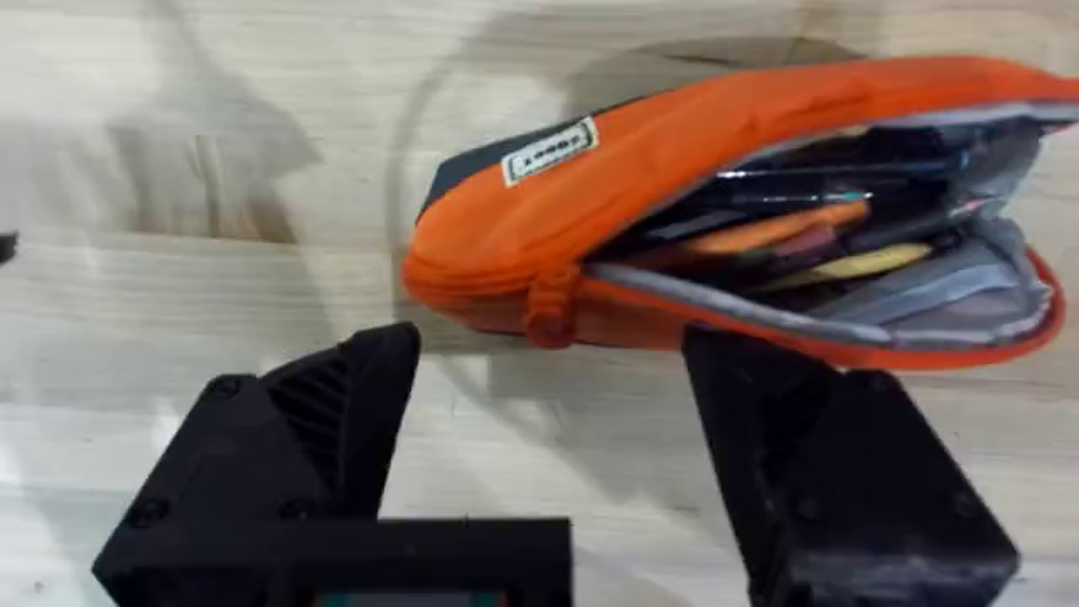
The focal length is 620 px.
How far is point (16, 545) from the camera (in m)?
0.329
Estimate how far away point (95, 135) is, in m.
0.270
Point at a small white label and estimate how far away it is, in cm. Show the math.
Position in the image: (557, 149)
Opposite edges: (503, 173), (596, 129)
Size in pixels = sqrt((596 - 503)^2 + (173 - 129)^2) = 103 px
True size: about 3.7 cm
Depth = focal length * true size / size in pixels = 620 * 3.7 / 103 = 22.3 cm
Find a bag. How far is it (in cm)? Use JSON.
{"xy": [542, 199], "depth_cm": 19.8}
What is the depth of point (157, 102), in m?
0.265
